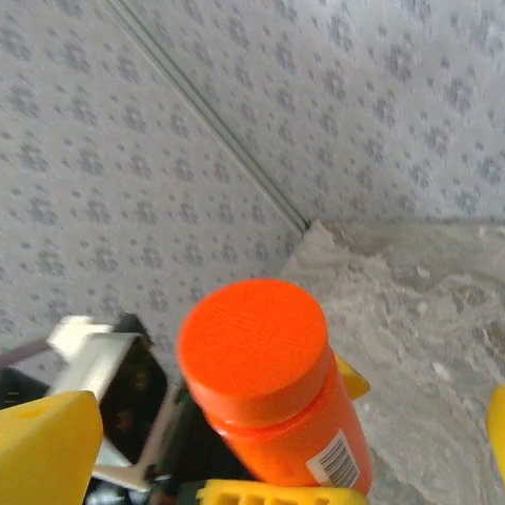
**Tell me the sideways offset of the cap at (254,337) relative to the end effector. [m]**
0.013m to the left

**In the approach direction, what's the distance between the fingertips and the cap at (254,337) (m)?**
Roughly 0.041m

